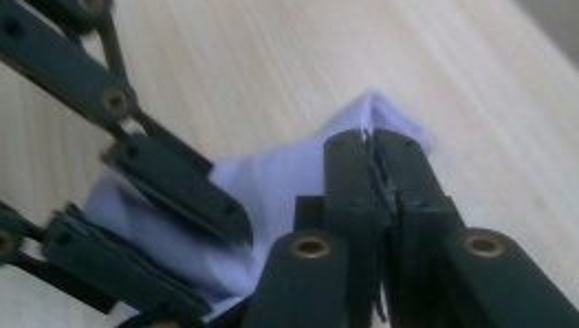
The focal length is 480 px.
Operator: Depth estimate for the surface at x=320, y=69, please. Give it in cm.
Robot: Roughly 17.5 cm.
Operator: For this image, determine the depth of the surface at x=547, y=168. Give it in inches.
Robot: It's roughly 5.8 in from the lens.
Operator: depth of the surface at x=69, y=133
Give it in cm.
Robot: I'd say 17.9 cm.
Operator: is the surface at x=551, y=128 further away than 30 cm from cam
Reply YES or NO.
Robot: NO
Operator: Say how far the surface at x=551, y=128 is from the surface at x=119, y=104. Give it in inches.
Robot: 5.2 in
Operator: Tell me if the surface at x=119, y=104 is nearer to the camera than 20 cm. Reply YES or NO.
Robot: YES
